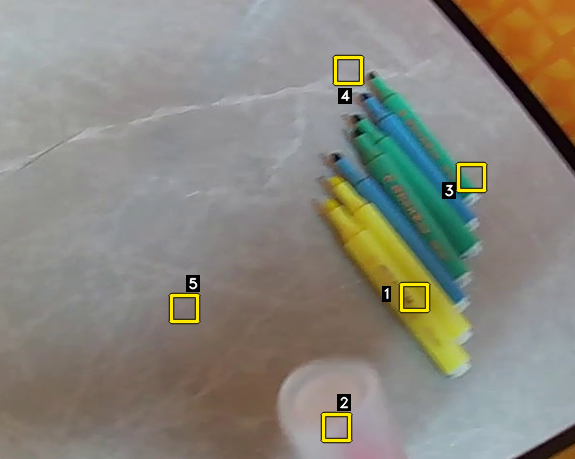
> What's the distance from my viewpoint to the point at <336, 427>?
It's roughly 92 mm from the lens.
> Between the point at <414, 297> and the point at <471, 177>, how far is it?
The distance is about 169 mm.
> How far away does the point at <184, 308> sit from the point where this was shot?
It's 293 mm away.
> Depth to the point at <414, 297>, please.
The camera is 358 mm from the point at <414, 297>.
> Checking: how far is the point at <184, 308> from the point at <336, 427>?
roughly 208 mm
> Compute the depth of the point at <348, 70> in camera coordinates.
Depth: 477 mm.
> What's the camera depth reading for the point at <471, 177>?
Depth: 490 mm.
